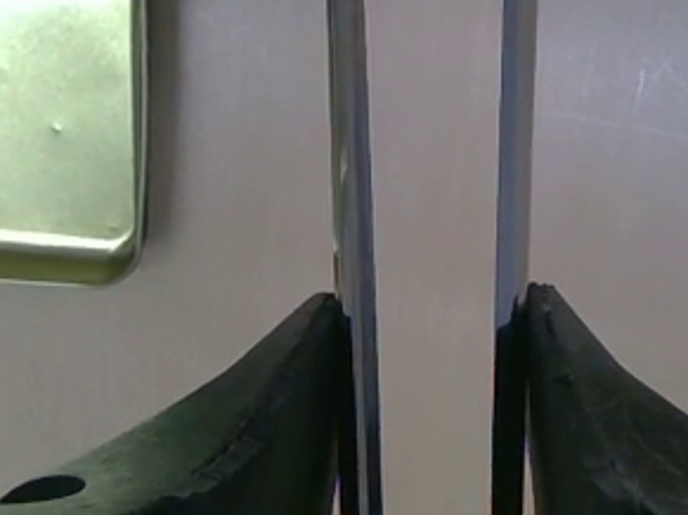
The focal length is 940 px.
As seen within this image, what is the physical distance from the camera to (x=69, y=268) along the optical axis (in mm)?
292

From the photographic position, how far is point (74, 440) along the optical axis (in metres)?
0.330

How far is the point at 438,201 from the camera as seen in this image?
0.896 ft

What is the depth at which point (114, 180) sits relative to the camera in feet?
0.915

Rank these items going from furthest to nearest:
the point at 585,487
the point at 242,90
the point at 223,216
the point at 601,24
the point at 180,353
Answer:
the point at 180,353 > the point at 223,216 > the point at 242,90 > the point at 601,24 > the point at 585,487

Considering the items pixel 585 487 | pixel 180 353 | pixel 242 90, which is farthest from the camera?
pixel 180 353

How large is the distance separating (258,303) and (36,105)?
8.6 cm

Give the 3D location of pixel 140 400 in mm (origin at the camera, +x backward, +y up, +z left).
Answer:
(-319, -46, 65)

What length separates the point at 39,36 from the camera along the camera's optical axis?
0.851 feet

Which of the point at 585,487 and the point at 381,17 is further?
the point at 381,17

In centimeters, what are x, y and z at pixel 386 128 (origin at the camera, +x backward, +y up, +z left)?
(-26.3, 3.7, -1.2)

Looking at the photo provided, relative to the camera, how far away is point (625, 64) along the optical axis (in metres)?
0.247

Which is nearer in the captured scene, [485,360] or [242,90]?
[242,90]

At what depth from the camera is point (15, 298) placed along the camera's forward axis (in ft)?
0.996

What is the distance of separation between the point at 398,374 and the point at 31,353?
116mm

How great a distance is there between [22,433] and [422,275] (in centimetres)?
14.6

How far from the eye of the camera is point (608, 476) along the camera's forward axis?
7.6cm

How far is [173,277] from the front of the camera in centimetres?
29.5

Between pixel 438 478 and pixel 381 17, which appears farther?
pixel 438 478

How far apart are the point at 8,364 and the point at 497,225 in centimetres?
16.3

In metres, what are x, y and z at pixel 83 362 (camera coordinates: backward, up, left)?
(-0.313, -0.033, 0.082)

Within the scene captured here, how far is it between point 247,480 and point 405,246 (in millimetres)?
204

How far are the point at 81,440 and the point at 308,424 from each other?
0.245m
